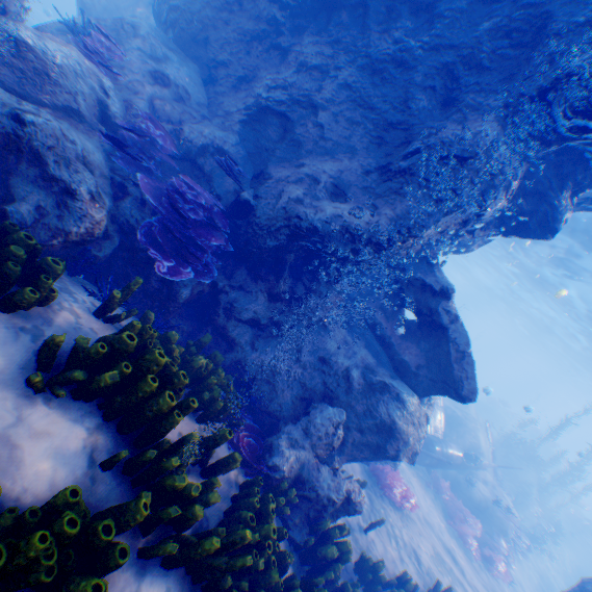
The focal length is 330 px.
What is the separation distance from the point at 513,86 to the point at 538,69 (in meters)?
0.41

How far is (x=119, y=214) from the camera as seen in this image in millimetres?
5795

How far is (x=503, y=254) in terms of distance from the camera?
29210 millimetres

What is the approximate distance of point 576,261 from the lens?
1952 centimetres

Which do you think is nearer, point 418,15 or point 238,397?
point 238,397

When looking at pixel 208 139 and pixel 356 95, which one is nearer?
pixel 356 95

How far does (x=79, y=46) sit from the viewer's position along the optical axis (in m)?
7.48

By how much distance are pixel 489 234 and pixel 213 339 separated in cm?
669

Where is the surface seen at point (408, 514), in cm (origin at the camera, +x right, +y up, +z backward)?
(350, -681, -1017)

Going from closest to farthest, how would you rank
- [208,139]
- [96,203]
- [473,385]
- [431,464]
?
[96,203], [473,385], [208,139], [431,464]

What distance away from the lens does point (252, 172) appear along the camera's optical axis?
776cm

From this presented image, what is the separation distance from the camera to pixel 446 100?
6768 millimetres

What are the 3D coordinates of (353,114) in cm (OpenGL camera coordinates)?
(123, 388, -721)

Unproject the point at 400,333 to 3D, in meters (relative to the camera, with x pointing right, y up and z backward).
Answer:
(2.70, -0.98, -8.56)

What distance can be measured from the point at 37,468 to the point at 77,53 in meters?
7.20

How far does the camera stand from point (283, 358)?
22.1 feet

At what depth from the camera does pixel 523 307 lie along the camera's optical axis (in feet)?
125

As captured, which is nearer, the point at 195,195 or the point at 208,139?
the point at 195,195

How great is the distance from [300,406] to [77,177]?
5252 millimetres

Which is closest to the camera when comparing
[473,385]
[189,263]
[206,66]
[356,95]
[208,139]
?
[189,263]

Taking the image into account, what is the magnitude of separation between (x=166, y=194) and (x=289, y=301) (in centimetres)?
310

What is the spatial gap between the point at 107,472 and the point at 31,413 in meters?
0.86

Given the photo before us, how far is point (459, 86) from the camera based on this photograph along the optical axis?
6613 millimetres
